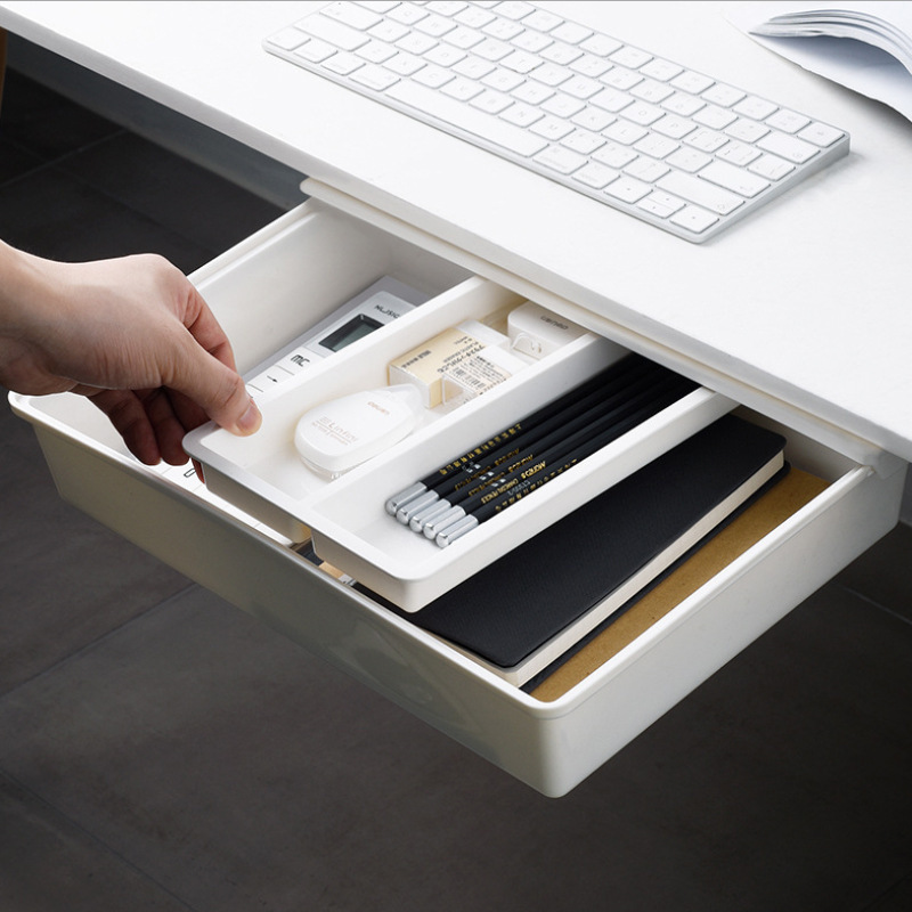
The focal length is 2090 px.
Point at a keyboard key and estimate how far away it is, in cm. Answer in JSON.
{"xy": [466, 119], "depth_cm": 112.1}
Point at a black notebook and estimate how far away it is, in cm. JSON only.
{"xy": [603, 552], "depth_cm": 98.2}
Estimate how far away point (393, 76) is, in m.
1.159
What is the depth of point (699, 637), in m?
0.927
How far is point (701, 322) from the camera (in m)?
0.981
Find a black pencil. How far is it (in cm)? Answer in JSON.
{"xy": [515, 432], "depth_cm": 101.9}
